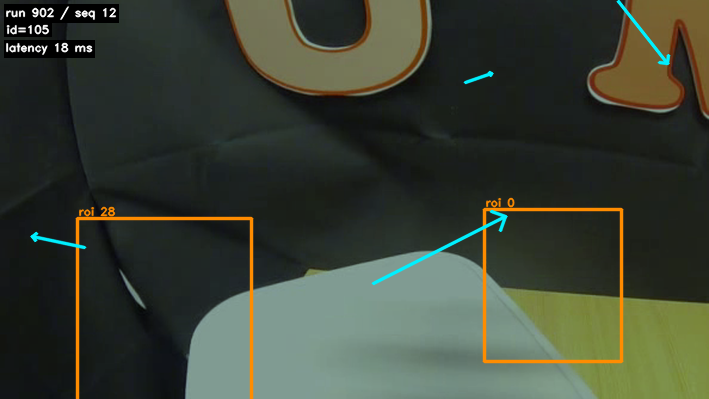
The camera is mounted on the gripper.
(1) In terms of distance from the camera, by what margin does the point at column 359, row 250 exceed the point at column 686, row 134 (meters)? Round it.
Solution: 0.26
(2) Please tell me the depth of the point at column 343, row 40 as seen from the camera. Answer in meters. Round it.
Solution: 0.39
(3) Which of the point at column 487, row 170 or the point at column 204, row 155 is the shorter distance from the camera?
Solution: point at column 487, row 170
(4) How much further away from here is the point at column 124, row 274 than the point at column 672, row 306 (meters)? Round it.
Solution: 0.25
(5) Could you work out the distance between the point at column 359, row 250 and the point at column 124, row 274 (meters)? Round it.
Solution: 0.50
